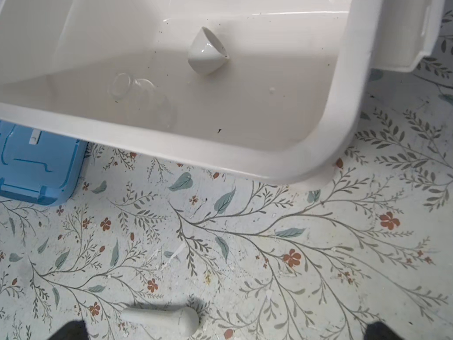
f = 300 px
1. in the photo, does the white pestle @ column 181, row 320 have to go down or up to get to the small white dish @ column 207, row 53? Format: JSON
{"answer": "up"}
2. What direction should the gripper shift laterally to get farther from the small white dish @ column 207, row 53? Format: JSON
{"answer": "right"}
3. Judging by the photo, are the gripper fingertips left of the white pestle @ column 181, row 320 or right of it? Format: JSON
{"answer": "right"}
